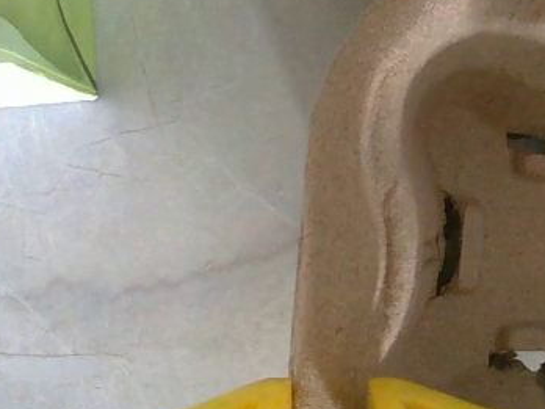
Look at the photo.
Q1. What depth would a depth sensor at the camera report for the spot at pixel (99, 323) in cm? Roughly is fine.
A1. 16 centimeters

Q2. What depth would a depth sensor at the camera report for the spot at pixel (364, 373) in cm? Roughly is fine.
A2. 8 centimeters

Q3. What depth would a depth sensor at the camera report for the spot at pixel (38, 206) in cm? Roughly is fine.
A3. 15 centimeters

Q4. What depth would a depth sensor at the camera report for the spot at pixel (50, 314) in cm? Roughly is fine.
A4. 16 centimeters

Q5. What depth would a depth sensor at the camera report for the spot at pixel (61, 343) in cm? Roughly is fine.
A5. 16 centimeters

Q6. What depth would a depth sensor at the camera report for the spot at pixel (124, 369) in cm? Roughly is fine.
A6. 16 centimeters

Q7. Determine the distance from the spot at pixel (271, 152) to the spot at pixel (38, 206). (in cm) Roughly is fine.
A7. 6 centimeters

